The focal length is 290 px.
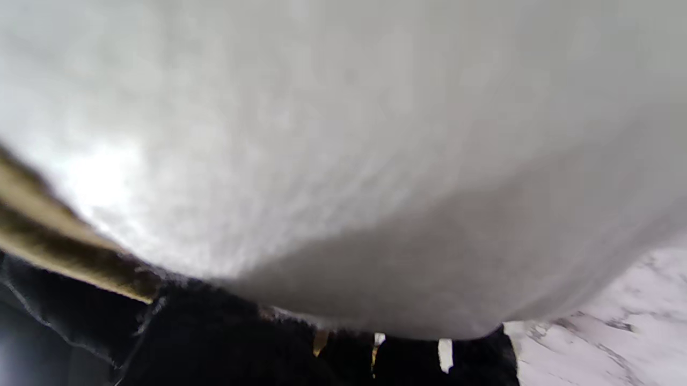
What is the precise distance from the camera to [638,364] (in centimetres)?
18.0

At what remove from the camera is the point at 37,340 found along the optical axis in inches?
128.10

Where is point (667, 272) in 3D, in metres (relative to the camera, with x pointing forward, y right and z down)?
(0.119, 0.137, 0.028)

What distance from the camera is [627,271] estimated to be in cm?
13.1

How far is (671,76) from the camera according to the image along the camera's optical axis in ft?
0.202

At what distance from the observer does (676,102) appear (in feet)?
0.209

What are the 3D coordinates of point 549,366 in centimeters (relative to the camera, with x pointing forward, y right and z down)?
(26.2, 19.2, 14.6)

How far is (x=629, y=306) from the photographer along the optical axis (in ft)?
0.483

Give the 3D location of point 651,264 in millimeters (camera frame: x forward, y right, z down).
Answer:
(120, 132, 25)

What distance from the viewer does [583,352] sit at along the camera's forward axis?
0.208 meters

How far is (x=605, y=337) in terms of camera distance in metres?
0.179

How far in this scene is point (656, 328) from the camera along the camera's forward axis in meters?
0.147
